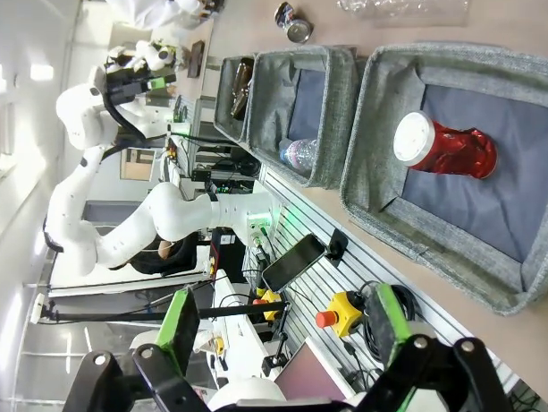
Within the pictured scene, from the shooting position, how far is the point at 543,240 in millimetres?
238

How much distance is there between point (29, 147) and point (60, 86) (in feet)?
4.681

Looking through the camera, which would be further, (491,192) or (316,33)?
(316,33)

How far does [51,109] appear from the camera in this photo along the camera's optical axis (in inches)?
147.09

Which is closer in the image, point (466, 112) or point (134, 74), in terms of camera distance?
point (466, 112)

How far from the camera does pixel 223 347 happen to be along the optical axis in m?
1.219

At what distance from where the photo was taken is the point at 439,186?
0.369 m

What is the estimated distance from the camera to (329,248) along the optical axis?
81.1 cm

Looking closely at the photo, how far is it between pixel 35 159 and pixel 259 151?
159.99 inches

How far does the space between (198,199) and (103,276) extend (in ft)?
10.088

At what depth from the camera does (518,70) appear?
0.211 metres

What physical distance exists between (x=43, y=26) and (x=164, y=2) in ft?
11.474

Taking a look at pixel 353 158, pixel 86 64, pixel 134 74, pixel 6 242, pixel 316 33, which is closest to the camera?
pixel 353 158

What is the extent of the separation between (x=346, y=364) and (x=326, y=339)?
0.098 m

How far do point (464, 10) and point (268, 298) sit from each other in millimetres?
929

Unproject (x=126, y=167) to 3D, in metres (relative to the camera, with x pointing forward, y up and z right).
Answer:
(3.173, 0.413, -1.558)

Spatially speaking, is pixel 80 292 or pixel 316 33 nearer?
pixel 316 33

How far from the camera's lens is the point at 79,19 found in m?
4.026

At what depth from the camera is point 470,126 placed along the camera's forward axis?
322 mm

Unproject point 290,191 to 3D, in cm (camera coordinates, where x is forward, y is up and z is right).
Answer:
(101.3, 4.6, 5.0)

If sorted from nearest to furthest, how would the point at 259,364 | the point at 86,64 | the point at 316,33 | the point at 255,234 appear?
the point at 316,33
the point at 259,364
the point at 255,234
the point at 86,64

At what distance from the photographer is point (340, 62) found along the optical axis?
0.433 metres

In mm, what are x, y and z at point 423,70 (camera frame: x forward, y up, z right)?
(370, 178, 196)
